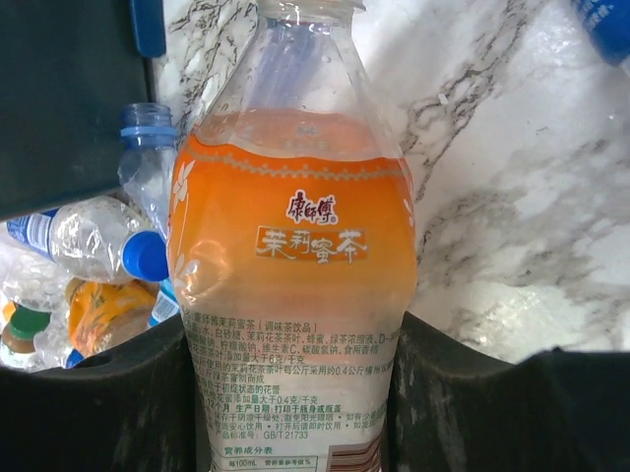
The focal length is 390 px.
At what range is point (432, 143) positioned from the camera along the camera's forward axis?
0.163m

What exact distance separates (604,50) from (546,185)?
2.22 inches

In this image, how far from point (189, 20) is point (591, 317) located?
25.1 centimetres

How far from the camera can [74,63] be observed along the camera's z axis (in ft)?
0.676

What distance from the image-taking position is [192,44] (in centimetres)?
22.6

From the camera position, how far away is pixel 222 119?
0.093m

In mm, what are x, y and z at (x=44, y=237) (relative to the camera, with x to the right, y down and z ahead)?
(-195, -1, 272)

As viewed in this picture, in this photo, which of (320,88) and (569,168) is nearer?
(320,88)

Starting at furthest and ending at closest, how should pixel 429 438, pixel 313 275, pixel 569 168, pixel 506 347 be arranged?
pixel 506 347 → pixel 569 168 → pixel 313 275 → pixel 429 438

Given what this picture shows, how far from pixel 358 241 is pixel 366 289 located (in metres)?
0.011

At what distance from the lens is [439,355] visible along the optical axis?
0.076 m

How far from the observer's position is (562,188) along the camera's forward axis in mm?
140

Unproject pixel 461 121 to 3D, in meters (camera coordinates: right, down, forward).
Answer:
(0.057, -0.047, 0.154)

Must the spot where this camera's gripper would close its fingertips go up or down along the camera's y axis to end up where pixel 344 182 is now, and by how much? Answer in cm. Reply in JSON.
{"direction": "up", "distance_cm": 3.2}

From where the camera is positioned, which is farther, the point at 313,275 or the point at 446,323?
the point at 446,323

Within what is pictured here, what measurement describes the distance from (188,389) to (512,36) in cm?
15.3

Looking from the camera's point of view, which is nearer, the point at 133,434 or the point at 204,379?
the point at 133,434

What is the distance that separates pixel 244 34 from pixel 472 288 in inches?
6.76

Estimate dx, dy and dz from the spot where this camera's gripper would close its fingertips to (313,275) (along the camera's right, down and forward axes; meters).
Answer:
(0.005, -0.012, -0.066)

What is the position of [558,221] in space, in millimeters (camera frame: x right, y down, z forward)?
(90, -6, 144)

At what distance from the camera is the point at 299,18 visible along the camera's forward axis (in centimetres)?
9.8

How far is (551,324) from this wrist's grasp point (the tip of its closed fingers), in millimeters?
102

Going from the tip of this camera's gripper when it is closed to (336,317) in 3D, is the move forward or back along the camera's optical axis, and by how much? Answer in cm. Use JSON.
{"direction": "back", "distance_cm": 6.4}

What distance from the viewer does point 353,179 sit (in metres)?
0.087

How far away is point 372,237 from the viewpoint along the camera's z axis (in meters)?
0.086

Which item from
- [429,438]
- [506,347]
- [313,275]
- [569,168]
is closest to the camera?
[429,438]

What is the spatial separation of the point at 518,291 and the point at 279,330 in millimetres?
119
